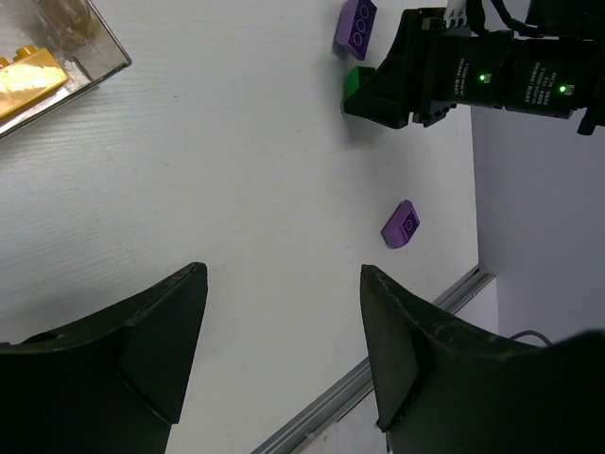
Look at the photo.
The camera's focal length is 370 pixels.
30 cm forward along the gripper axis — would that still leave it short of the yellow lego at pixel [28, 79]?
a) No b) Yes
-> a
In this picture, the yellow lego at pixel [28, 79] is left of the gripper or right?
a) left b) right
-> a
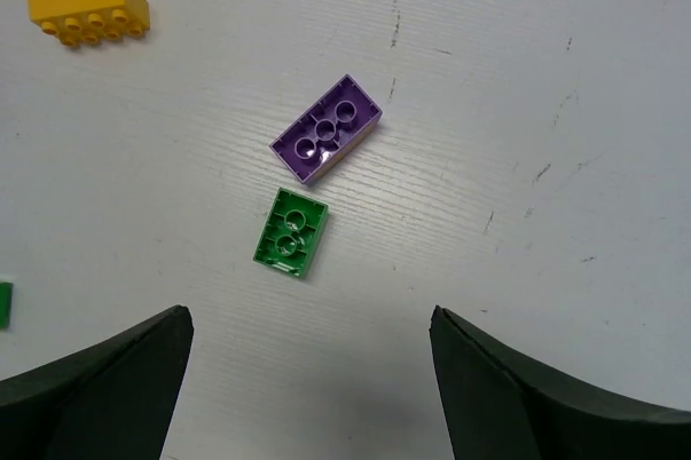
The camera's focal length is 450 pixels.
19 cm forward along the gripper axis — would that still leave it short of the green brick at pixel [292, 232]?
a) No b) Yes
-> a
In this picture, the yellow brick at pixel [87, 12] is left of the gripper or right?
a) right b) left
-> b
